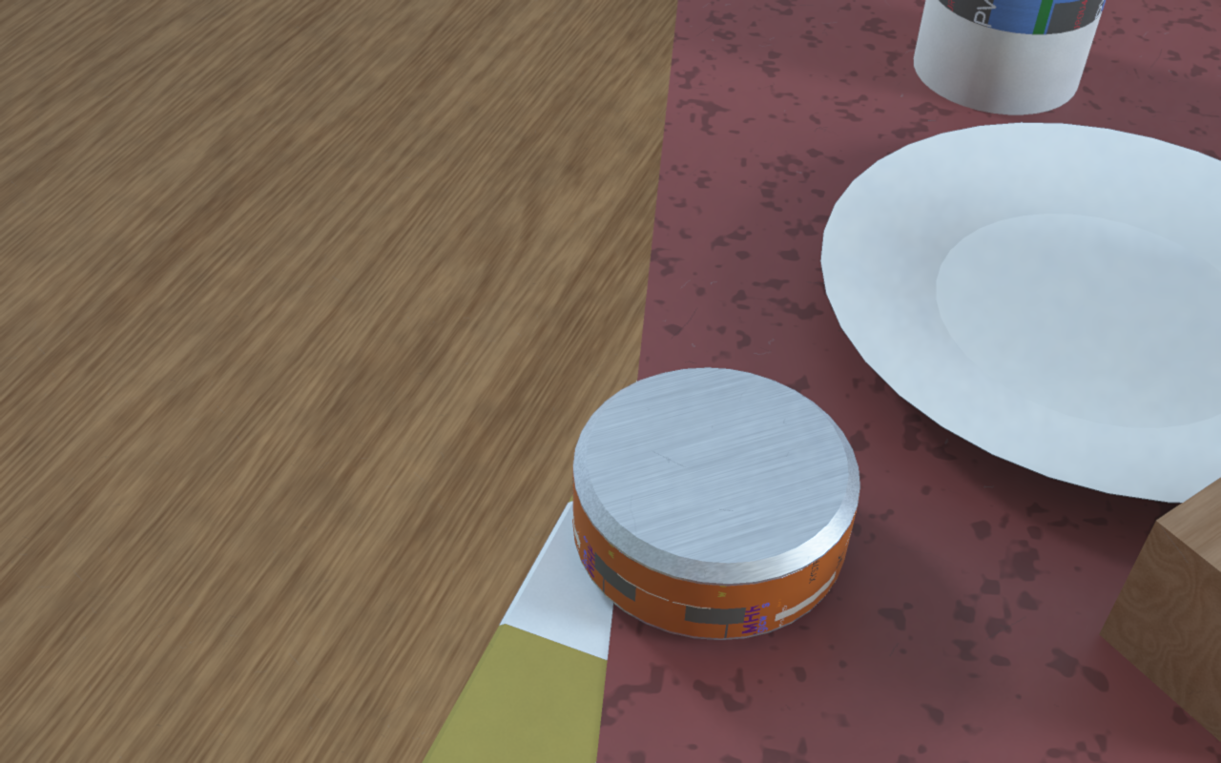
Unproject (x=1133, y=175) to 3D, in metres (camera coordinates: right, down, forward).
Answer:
(0.214, -0.084, 0.530)

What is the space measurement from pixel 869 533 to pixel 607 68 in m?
1.890

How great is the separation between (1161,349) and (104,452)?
4.464ft

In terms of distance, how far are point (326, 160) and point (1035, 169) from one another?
1.605 metres

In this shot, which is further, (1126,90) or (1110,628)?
(1126,90)

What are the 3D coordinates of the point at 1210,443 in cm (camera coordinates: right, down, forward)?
(19.8, 2.0, 42.8)

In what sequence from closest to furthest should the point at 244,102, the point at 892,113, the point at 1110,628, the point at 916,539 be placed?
the point at 1110,628 < the point at 916,539 < the point at 892,113 < the point at 244,102

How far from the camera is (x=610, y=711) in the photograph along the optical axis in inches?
14.23

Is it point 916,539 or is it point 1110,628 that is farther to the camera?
point 916,539

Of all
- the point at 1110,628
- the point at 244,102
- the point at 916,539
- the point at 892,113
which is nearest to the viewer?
the point at 1110,628

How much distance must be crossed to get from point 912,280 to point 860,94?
140 millimetres

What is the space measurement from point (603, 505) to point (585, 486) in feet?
0.033

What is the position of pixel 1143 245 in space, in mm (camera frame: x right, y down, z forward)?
(209, -53, 510)

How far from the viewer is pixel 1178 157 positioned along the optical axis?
0.531 m

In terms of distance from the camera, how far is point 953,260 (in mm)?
500

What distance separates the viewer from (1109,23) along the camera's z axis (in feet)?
2.108

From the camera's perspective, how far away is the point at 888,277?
1.580 ft

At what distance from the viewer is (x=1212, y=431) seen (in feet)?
1.425

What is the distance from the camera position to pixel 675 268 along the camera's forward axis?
1.638 feet

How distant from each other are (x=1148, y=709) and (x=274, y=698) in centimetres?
110.4

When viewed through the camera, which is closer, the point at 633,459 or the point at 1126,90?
the point at 633,459

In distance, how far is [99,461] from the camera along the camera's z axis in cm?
154.9

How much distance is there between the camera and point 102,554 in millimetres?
1450
